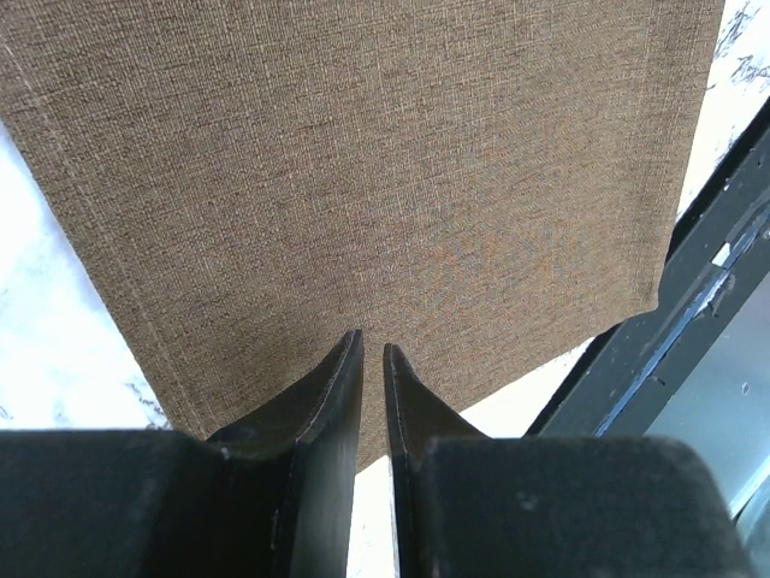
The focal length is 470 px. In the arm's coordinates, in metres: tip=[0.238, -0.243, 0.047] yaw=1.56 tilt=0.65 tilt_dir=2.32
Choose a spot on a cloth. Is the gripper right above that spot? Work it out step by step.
Cloth: pixel (445, 177)
Going straight down, the gripper lands at: (335, 319)
Offset right in the picture ≈ 0.045 m
Offset up in the picture ≈ 0.045 m
Picture right, in the arm's axes = (cos(yaw), sin(yaw)) = (cos(1.56), sin(1.56)) = (0.011, 1.000)
Picture up, in the arm's axes = (-sin(yaw), cos(yaw)) = (-1.000, 0.011)
Move = offset right · picture right + offset up · picture up = 0.045 · (0.011, 1.000) + 0.045 · (-1.000, 0.011) = (-0.045, 0.045) m
Target = tip + move = (0.238, -0.243) + (-0.045, 0.045) = (0.193, -0.198) m
Length of the move = √((-0.045)² + 0.045²) = 0.064 m
Lined up (within 0.02 m)? 0.064 ≥ 0.02, so no
